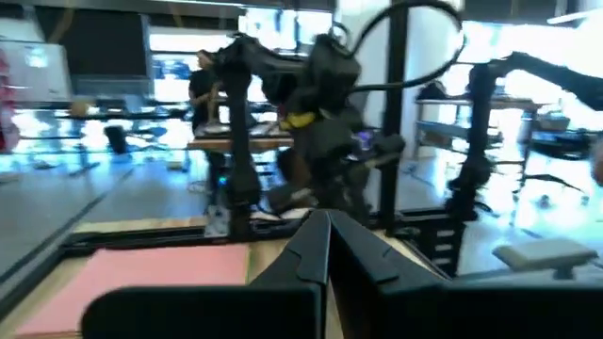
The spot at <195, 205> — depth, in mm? 2909 mm or so.
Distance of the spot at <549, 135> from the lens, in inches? Its depth is about 127.0 in.
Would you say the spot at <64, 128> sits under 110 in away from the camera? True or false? false
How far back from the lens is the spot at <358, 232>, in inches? About 3.4 in from the camera.
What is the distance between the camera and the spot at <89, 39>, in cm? The depth is 388.8 cm.
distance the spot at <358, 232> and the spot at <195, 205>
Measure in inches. Approximately 119.1 in.
